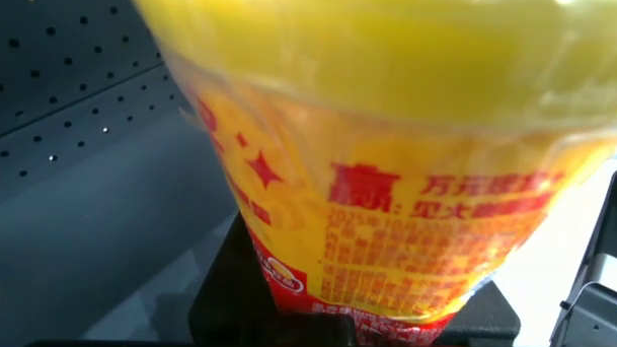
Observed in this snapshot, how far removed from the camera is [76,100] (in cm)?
28.1

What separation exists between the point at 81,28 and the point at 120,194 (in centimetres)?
13.6

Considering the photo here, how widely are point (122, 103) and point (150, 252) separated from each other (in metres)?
0.153

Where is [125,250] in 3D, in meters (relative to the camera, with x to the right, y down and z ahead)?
(-0.140, 0.058, 0.249)

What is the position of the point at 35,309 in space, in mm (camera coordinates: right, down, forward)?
(-182, 91, 217)

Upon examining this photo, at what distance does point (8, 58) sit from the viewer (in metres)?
0.231

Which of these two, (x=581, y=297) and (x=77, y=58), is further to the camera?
(x=581, y=297)

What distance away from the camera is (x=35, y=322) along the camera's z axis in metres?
0.212

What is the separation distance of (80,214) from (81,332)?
0.099 metres

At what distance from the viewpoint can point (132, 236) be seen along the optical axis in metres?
0.256

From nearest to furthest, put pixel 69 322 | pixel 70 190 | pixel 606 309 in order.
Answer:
pixel 69 322 < pixel 70 190 < pixel 606 309

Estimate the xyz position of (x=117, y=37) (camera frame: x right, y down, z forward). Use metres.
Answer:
(-0.164, -0.117, 0.280)

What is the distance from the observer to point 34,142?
269mm

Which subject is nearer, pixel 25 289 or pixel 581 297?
pixel 25 289

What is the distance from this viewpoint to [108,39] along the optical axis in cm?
27.6

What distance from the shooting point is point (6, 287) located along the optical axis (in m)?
0.225

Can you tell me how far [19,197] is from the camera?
271 millimetres

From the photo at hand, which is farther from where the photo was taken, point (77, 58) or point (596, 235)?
point (596, 235)

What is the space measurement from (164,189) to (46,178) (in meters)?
0.103

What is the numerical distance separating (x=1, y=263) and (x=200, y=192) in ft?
0.484

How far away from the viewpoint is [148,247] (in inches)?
9.89

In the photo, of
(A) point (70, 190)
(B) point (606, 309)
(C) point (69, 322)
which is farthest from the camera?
(B) point (606, 309)

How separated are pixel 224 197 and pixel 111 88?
0.472ft
